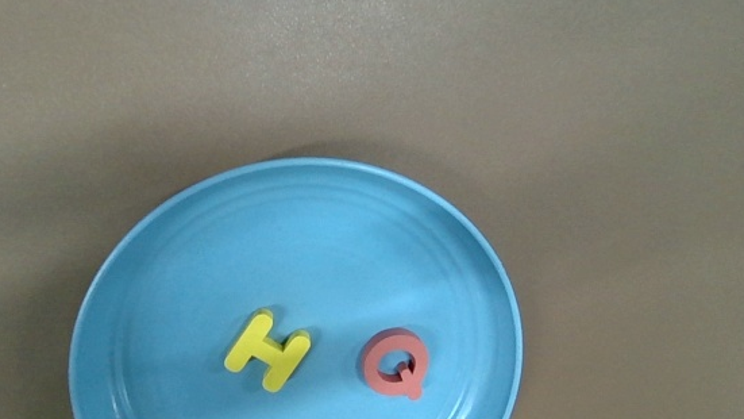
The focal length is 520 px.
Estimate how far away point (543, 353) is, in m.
0.27
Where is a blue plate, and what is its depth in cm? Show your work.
Location: (149, 306)
Opposite edges: (69, 360), (521, 360)
Size in pixels = 521 - 69 = 452 px
True size ≈ 19.4 cm
Distance from the camera = focal length * true size / size in pixels = 520 * 19.4 / 452 = 22.3 cm
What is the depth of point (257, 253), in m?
0.23
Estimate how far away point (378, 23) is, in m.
0.21
